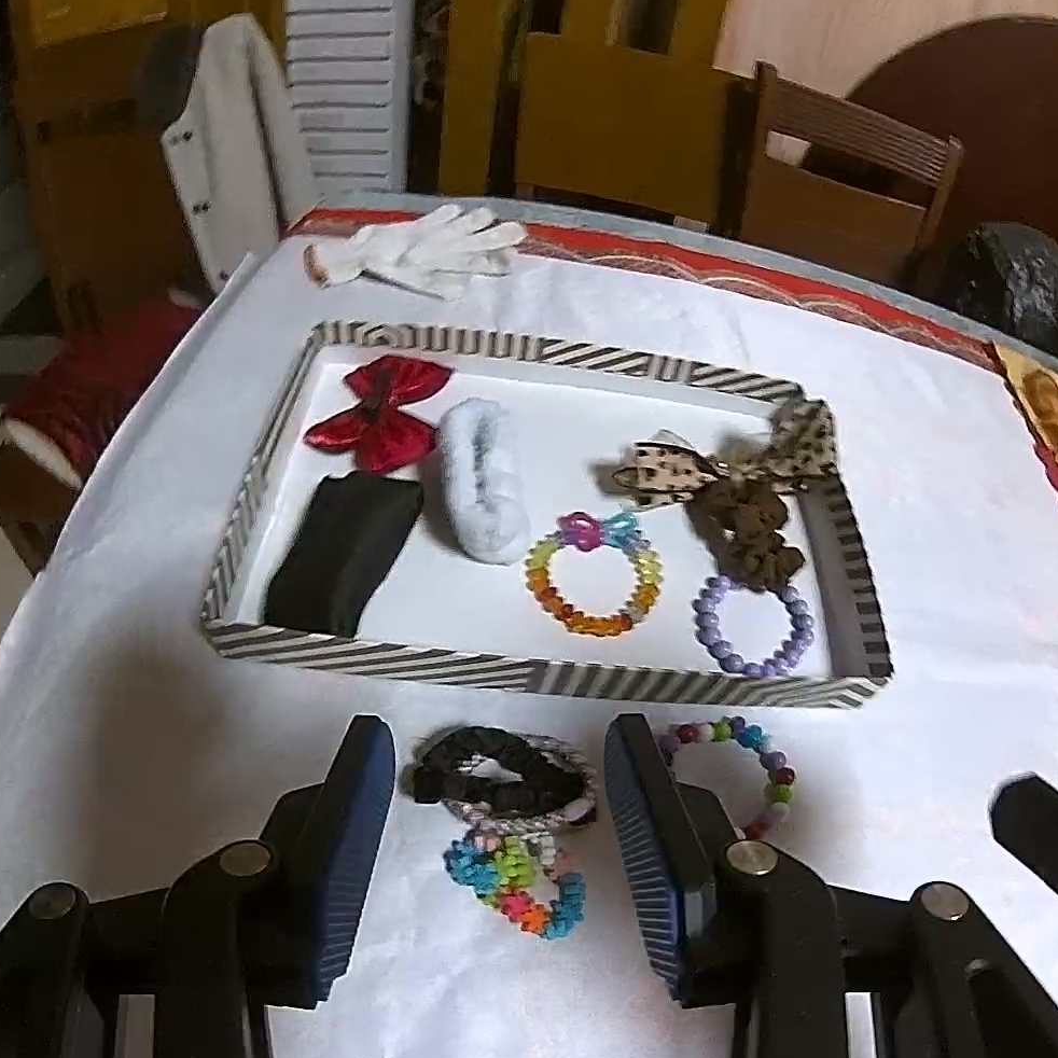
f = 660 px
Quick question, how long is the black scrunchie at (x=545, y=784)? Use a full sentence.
Lengthwise, the black scrunchie at (x=545, y=784) comes in at around 0.070 m.
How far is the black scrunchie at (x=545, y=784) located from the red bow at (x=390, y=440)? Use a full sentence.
The Euclidean distance from the black scrunchie at (x=545, y=784) to the red bow at (x=390, y=440) measures 0.201 m.
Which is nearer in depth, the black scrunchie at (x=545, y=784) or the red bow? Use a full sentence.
Out of the black scrunchie at (x=545, y=784) and the red bow, closest to the camera is the black scrunchie.
